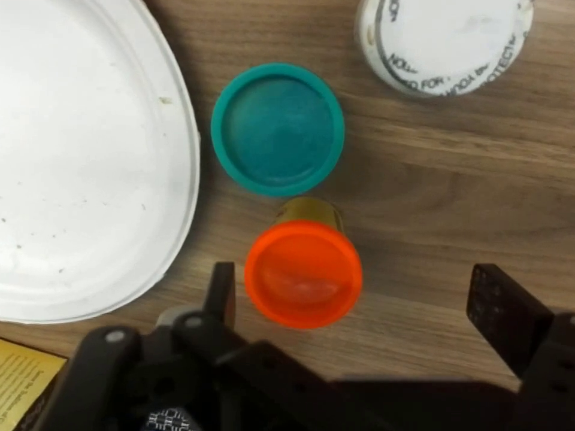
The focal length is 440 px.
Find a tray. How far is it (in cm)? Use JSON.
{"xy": [42, 149], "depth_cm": 23.8}
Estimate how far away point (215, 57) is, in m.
0.210
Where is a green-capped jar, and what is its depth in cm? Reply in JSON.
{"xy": [277, 129], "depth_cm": 16.8}
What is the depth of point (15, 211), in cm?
25.5
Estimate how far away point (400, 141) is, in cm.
21.5
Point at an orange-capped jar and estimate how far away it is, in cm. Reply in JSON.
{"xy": [301, 276], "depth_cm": 17.6}
